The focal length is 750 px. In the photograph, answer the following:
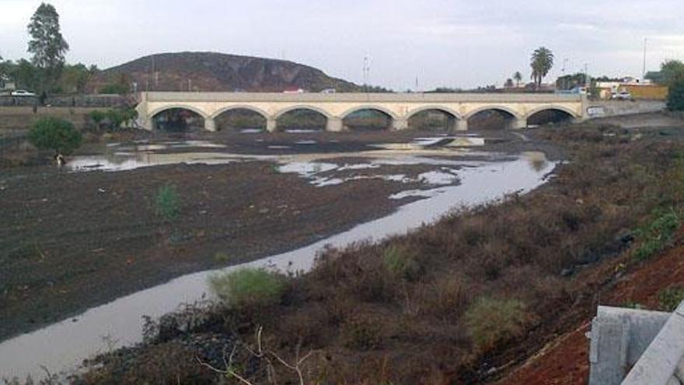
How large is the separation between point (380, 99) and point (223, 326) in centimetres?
6030

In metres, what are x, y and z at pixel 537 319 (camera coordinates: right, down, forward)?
(2.73, 1.77, 10.48)

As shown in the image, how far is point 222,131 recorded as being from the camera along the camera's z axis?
7306 cm

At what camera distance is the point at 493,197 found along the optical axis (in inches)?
1091

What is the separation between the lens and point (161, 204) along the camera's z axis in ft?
76.2

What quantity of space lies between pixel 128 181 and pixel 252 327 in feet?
68.9

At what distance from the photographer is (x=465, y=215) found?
800 inches

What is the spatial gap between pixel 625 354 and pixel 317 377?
4.49 metres

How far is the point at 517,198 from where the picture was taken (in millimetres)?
23500

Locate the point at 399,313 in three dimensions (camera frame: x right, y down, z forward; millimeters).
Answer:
(925, 1951, 12141)

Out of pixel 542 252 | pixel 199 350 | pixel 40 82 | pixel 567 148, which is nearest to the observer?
pixel 199 350

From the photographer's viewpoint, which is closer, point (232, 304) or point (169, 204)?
point (232, 304)

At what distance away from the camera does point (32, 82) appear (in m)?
69.4

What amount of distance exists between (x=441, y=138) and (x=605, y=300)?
55.8 metres

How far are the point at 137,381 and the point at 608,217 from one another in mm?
12266

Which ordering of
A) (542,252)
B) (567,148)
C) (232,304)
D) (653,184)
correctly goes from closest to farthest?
(232,304)
(542,252)
(653,184)
(567,148)

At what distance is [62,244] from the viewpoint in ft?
61.1

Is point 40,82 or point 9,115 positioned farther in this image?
point 40,82

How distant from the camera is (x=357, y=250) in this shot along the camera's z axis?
16.2 metres

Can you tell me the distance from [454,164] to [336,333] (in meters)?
31.9

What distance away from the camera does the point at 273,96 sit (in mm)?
69312

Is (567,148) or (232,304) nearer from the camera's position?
(232,304)

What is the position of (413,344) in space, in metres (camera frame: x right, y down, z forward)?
(1.02, 2.15, 10.65)
